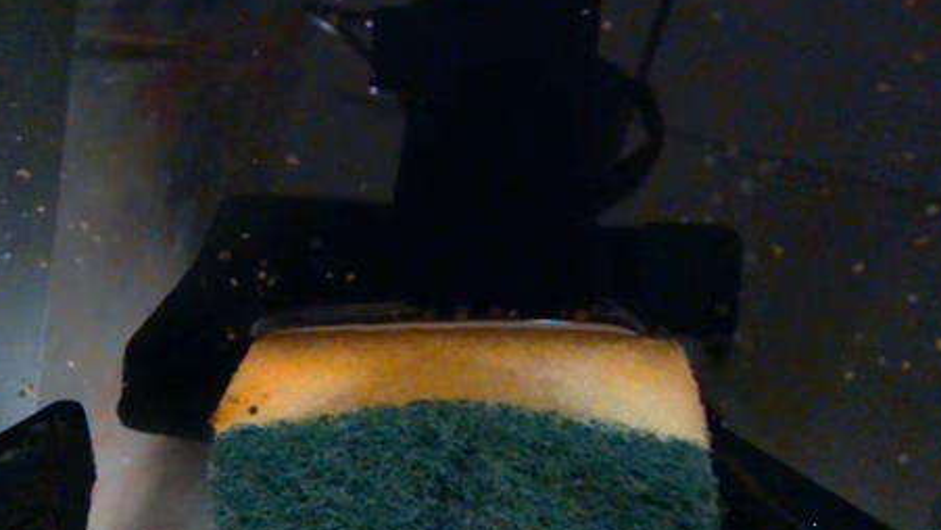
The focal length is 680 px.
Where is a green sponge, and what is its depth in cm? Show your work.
Position in the image: (430, 485)
Endpoints: (211, 487), (716, 487)
Span in pixels = 716 - 211 = 505 px
Real span ≈ 5.3 cm
Depth = focal length × real span / span in pixels = 680 × 5.3 / 505 = 7.1 cm
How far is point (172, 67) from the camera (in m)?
0.09
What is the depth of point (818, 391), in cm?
9.2
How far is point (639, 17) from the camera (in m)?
0.08
